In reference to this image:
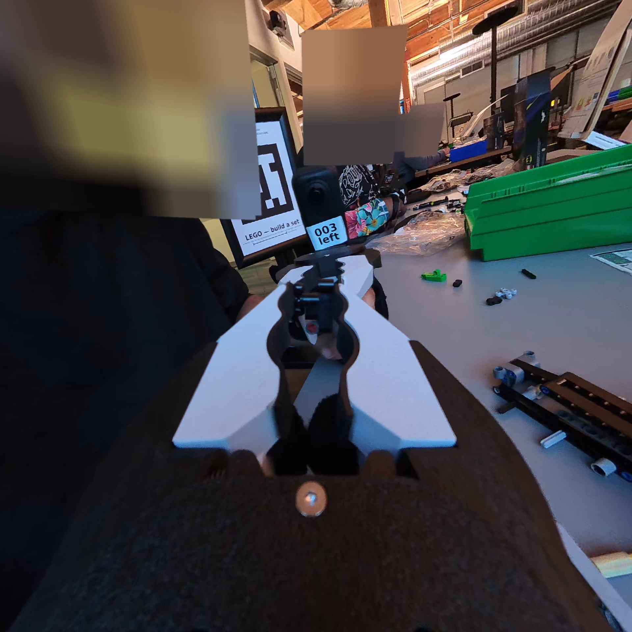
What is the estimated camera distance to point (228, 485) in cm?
5.1

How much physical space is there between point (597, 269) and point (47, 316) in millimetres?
603

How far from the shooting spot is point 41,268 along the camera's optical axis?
9.17 inches

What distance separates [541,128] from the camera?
1.031 metres

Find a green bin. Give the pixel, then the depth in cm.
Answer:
[547,208], 37.7 cm

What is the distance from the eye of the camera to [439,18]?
4831 mm

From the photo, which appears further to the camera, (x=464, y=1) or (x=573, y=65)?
(x=464, y=1)

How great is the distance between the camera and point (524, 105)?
1.043 metres

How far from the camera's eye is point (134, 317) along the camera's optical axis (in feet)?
0.922

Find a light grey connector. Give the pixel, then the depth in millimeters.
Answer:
[506,293], 335 millimeters

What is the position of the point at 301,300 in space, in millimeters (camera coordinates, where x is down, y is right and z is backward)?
(-9, -8, -145)

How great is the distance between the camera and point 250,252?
63.3cm

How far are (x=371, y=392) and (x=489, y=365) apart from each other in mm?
232

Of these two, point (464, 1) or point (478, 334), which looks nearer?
point (478, 334)

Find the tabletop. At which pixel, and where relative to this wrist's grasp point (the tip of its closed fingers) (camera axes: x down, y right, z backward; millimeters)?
(479,325), offset (26, 189, -154)

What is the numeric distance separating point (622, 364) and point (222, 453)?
30.7 centimetres

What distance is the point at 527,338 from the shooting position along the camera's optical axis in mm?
267

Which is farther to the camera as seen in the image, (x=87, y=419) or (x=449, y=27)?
(x=449, y=27)

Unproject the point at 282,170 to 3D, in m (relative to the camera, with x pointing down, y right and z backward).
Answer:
(-0.355, -0.081, -0.646)

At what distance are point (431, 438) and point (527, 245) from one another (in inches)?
18.97
